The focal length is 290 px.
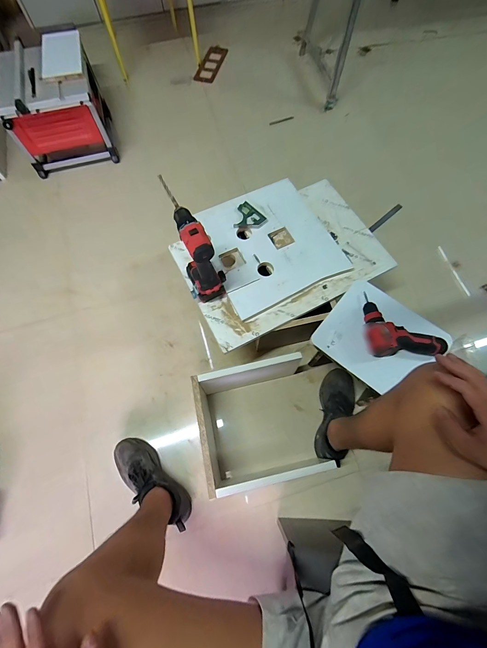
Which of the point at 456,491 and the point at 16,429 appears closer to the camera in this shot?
the point at 456,491

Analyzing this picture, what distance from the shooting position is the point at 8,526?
0.832 m

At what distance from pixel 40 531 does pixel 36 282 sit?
2.705 ft

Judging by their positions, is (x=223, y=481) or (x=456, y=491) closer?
(x=456, y=491)

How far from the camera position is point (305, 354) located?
1.036 meters

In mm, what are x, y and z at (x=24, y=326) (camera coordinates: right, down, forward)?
(-788, 7, 1050)

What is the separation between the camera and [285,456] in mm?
908

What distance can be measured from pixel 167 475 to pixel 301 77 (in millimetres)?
2014

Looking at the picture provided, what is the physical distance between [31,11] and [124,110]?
825 millimetres

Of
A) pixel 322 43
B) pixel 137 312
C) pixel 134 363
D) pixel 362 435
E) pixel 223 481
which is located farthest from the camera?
pixel 322 43

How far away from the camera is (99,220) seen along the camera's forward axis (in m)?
1.255

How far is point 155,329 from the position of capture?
1.119m

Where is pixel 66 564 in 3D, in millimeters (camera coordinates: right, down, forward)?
(-487, 663, 806)

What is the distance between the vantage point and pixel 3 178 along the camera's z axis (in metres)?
1.274

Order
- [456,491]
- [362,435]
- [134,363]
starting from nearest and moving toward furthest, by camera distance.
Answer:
[456,491] → [362,435] → [134,363]

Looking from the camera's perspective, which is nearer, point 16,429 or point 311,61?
point 16,429

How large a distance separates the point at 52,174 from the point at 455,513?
1.714 m

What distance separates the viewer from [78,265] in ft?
3.765

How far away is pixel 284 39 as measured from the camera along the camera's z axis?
1.607 m

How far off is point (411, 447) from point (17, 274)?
1.384 meters

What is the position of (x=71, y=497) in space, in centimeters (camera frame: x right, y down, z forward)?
(-50.4, 50.8, 85.7)

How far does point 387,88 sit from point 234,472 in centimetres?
205.4

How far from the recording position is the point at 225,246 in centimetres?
90.5
